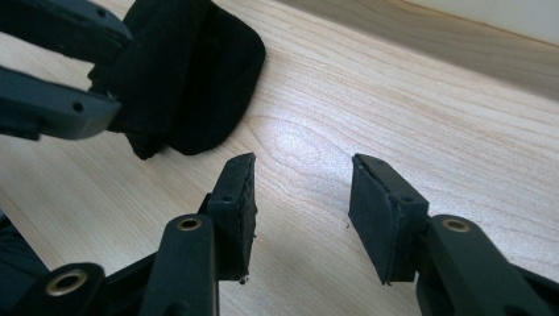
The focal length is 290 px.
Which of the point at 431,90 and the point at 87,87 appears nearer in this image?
the point at 431,90

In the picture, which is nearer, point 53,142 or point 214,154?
point 214,154

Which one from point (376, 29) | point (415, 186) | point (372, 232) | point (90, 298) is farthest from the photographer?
point (376, 29)

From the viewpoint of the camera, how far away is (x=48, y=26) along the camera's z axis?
0.095m

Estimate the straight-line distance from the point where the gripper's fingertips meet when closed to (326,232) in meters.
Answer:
0.032

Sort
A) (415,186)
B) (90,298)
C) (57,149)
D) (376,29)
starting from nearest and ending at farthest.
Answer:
(90,298) < (415,186) < (376,29) < (57,149)

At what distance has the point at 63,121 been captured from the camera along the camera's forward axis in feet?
0.281

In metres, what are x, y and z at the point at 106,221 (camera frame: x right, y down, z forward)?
(-0.097, 0.036, 0.160)

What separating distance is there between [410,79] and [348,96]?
3.0 centimetres

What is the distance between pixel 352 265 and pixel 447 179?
0.176 ft

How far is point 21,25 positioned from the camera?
0.309 feet

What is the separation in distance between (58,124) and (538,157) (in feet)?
0.567

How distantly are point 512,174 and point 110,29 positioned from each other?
0.162 meters

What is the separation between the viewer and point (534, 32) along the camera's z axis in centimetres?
12.1

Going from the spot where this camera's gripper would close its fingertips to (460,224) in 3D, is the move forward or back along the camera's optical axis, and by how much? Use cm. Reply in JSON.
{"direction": "back", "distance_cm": 4.4}

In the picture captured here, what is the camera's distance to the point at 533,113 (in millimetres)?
118

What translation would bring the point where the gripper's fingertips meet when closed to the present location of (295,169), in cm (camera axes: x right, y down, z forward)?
(-0.1, -0.1, 2.6)

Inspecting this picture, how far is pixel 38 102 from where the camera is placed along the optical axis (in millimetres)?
80

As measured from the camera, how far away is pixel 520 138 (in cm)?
11.7

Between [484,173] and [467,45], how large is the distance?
62 mm

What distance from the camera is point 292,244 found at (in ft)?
0.422

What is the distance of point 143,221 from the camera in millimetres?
153

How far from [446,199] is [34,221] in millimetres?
227

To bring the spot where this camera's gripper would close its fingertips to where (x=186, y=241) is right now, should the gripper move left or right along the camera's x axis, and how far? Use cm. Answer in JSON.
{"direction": "left", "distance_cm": 2.9}

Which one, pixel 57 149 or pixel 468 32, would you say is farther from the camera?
pixel 57 149

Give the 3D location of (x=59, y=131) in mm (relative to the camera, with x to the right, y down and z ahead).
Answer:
(-68, -8, 89)

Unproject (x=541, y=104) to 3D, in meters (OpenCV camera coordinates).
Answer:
(0.109, -0.022, 0.119)
